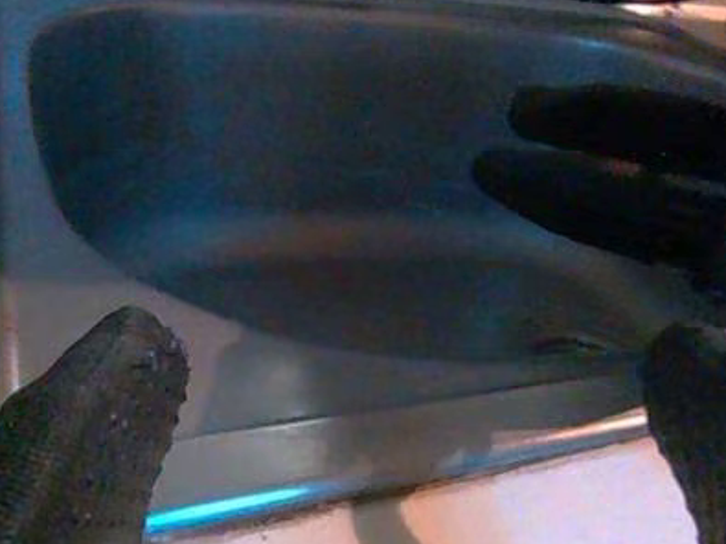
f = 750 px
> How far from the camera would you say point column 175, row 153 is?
Depth: 457 mm.
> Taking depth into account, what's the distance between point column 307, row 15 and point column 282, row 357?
Estimated: 355 mm.
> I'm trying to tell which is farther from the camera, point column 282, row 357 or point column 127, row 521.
Point column 282, row 357 is further away.
